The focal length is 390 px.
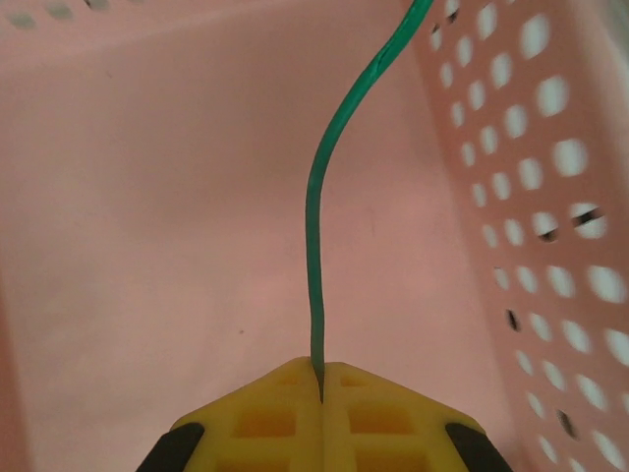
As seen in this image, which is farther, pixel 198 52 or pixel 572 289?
pixel 198 52

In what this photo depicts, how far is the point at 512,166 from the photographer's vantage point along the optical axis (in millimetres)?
116

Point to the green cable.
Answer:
(314, 247)

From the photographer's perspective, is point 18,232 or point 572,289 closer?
point 572,289

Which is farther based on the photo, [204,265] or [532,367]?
[204,265]

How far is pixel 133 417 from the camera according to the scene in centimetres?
15.2

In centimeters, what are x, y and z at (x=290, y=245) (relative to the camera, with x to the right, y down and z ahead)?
(-0.9, 0.2, 15.5)

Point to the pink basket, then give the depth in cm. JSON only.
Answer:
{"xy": [550, 197], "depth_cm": 10.2}

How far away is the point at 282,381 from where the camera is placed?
0.079 metres

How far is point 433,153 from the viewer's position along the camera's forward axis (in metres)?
0.155

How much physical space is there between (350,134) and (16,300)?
151 mm

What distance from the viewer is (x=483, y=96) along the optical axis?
0.123 meters

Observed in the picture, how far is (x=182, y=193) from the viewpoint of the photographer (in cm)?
15.7

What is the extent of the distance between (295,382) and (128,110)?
0.447 ft

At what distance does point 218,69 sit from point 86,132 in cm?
6.0

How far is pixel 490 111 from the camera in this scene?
0.395ft

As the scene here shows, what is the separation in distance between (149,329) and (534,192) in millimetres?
144

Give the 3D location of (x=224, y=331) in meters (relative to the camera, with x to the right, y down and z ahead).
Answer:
(-0.035, 0.036, 0.153)

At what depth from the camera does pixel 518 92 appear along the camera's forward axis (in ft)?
0.345
